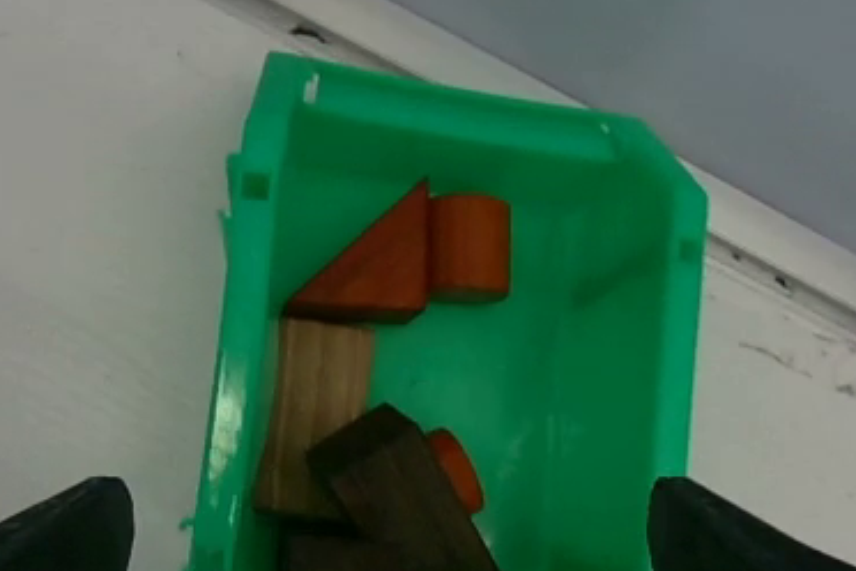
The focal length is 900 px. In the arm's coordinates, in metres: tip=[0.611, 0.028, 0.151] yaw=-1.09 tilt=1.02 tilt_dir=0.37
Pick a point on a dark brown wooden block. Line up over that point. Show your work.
Dark brown wooden block: at (378, 466)
Spot straight below the gripper: (333, 540)
Offset right in the picture ≈ 0.012 m
Offset up in the picture ≈ 0.021 m
Picture right, in the arm's axes = (cos(yaw), sin(yaw)) = (cos(-1.09), sin(-1.09)) = (0.462, -0.887)
Picture up, in the arm's axes = (-sin(yaw), cos(yaw)) = (0.887, 0.462)
Move = offset right · picture right + offset up · picture up = 0.012 · (0.462, -0.887) + 0.021 · (0.887, 0.462) = (0.024, -0.001) m
Goal = tip + move = (0.611, 0.028) + (0.024, -0.001) = (0.635, 0.027) m
Distance to move = √(0.024² + (-0.001)²) = 0.024 m
Lined up before moving (within 0.02 m)? 0.024 ≥ 0.02, so no
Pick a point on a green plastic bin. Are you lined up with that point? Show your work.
Green plastic bin: at (562, 383)
Spot straight below the gripper: (333, 540)
Offset right in the picture ≈ 0.079 m
Offset up in the picture ≈ 0.052 m
Picture right, in the arm's axes = (cos(yaw), sin(yaw)) = (cos(-1.09), sin(-1.09)) = (0.462, -0.887)
Picture up, in the arm's axes = (-sin(yaw), cos(yaw)) = (0.887, 0.462)
Move = offset right · picture right + offset up · picture up = 0.079 · (0.462, -0.887) + 0.052 · (0.887, 0.462) = (0.083, -0.046) m
Goal = tip + move = (0.611, 0.028) + (0.083, -0.046) = (0.694, -0.018) m
Distance to move = √(0.083² + (-0.046)²) = 0.095 m
Lined up (within 0.02 m)? 0.095 ≥ 0.02, so no
